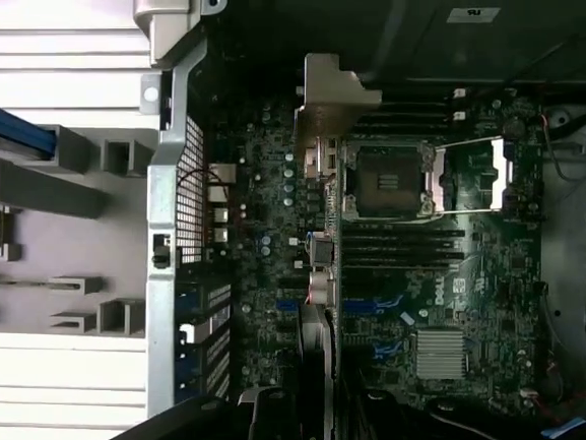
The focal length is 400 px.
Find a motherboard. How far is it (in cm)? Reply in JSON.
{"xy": [432, 218], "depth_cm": 36.9}
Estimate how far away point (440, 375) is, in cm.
36.5
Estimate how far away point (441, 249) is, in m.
0.368
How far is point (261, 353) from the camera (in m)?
0.376
